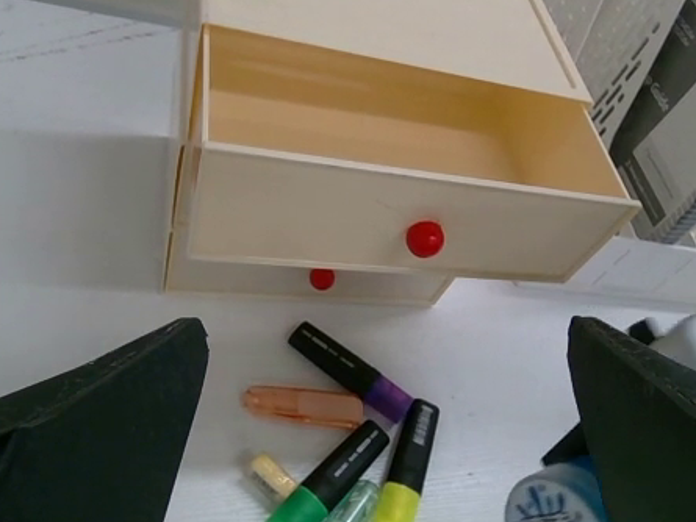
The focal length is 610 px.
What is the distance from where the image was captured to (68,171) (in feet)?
1.676

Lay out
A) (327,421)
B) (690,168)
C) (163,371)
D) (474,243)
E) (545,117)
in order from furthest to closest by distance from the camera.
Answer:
1. (690,168)
2. (327,421)
3. (545,117)
4. (474,243)
5. (163,371)

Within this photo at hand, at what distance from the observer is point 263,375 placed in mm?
456

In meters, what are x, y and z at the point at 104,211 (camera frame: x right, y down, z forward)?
(-0.190, -0.039, 0.498)

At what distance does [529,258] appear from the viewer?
339mm

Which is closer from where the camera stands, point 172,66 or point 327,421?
point 327,421

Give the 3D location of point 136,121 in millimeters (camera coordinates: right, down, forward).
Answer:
(-187, -125, 563)

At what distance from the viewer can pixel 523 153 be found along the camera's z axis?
1.316 ft

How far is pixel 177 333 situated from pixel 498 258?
233mm

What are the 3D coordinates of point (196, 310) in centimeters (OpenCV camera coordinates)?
(-11.3, 3.7, 47.1)

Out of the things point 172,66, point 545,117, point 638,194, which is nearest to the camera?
point 545,117

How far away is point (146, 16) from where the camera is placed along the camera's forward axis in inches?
25.92

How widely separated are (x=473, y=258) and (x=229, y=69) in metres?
0.186

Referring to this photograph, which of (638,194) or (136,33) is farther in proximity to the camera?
(136,33)

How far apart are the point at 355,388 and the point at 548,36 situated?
281 mm

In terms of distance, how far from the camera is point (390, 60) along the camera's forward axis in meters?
0.316

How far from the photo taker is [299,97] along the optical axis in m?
0.382

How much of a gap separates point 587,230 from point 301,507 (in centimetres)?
24.5

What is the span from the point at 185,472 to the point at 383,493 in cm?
13.2

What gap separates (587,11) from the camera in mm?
531

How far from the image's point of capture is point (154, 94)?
58.9 cm

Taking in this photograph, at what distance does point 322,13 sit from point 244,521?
0.308 metres

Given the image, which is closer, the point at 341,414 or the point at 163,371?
the point at 163,371
